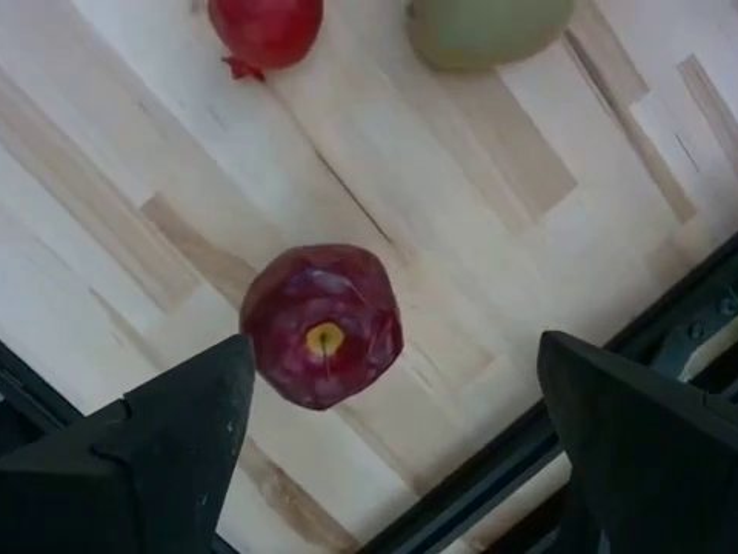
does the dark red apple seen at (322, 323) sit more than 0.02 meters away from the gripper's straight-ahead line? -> Yes
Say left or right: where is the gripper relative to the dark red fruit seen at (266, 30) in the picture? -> Right
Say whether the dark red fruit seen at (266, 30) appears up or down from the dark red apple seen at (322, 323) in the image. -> Up
